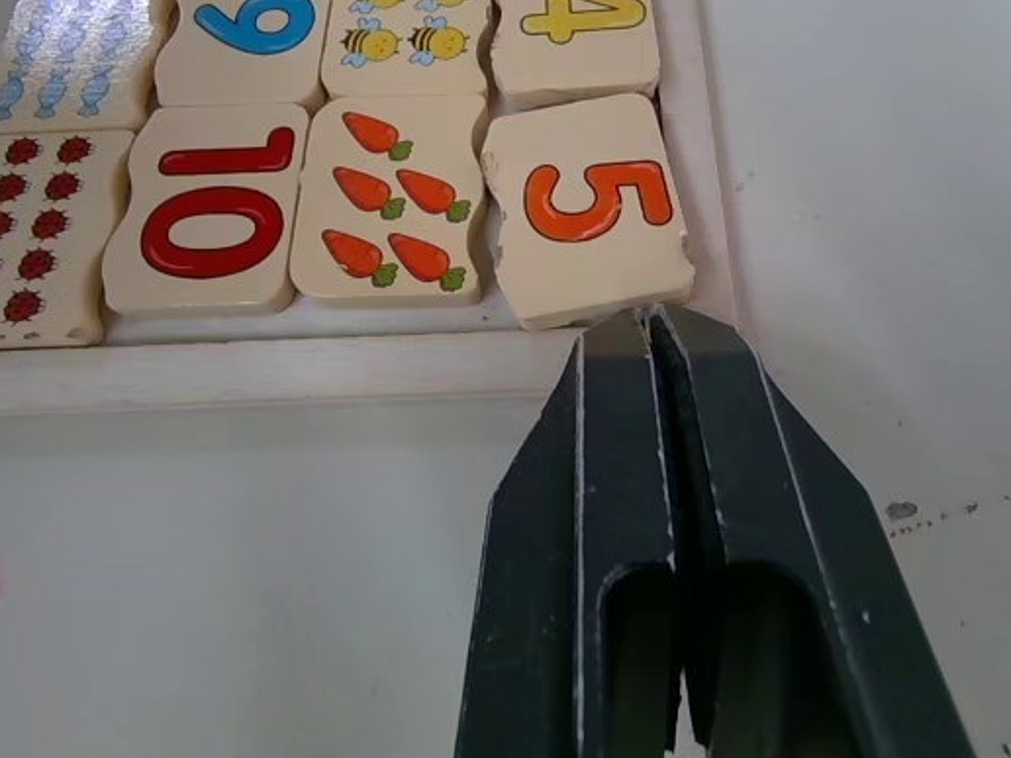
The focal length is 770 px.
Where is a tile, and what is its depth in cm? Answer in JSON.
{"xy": [578, 175], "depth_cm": 11.8}
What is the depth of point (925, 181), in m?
0.121
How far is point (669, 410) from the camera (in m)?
0.078
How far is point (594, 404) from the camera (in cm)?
7.3
